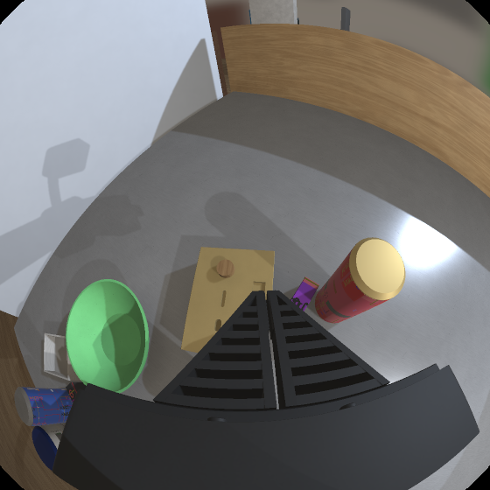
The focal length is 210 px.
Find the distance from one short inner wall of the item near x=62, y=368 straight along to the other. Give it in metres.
0.08 m
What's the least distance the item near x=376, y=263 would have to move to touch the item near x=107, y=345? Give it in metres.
0.20 m
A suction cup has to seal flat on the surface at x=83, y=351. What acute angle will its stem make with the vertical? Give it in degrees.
50°
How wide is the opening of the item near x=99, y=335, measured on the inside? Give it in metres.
0.15 m
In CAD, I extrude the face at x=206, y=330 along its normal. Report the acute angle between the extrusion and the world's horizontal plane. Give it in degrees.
90°
